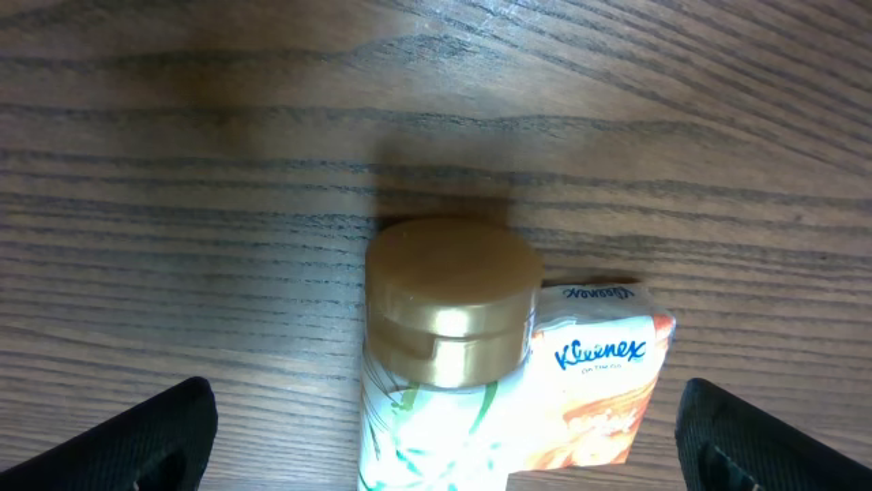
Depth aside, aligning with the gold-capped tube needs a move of 4 mm right and 16 mm up.
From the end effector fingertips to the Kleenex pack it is 75 mm.
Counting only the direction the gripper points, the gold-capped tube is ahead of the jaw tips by 19 mm.
